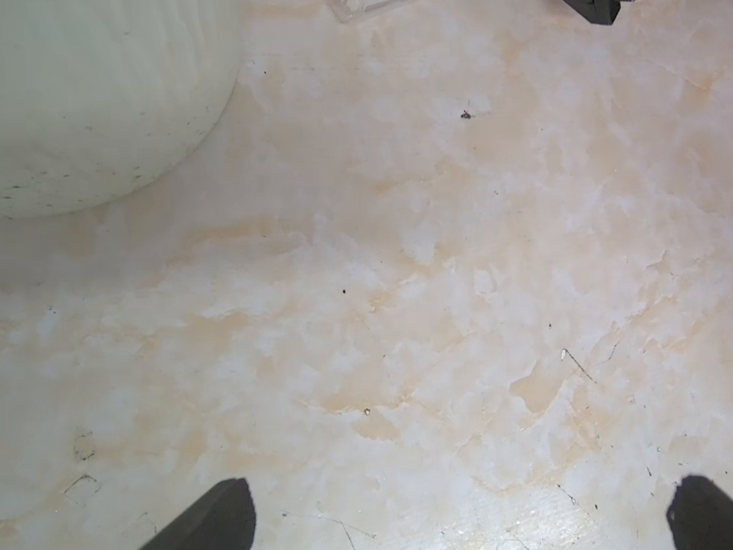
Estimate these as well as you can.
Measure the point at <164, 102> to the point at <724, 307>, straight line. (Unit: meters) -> 0.419 meters
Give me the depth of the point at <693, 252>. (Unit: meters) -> 0.332 meters
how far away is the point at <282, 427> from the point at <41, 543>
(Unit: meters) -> 0.114 meters
